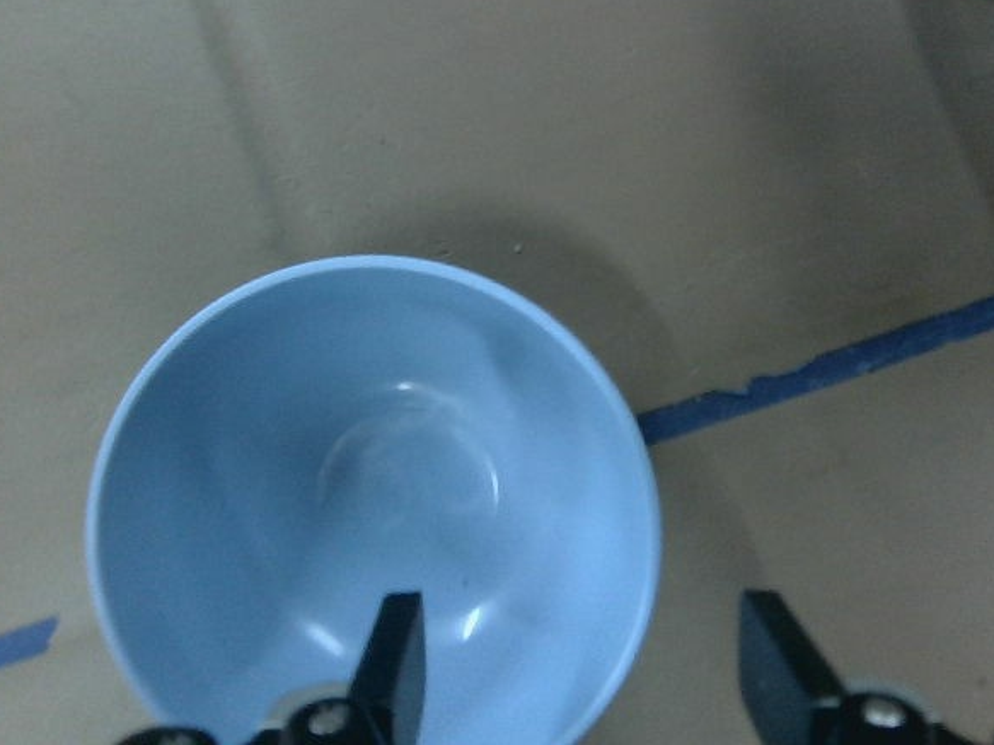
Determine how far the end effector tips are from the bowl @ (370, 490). roughly 3.9 inches
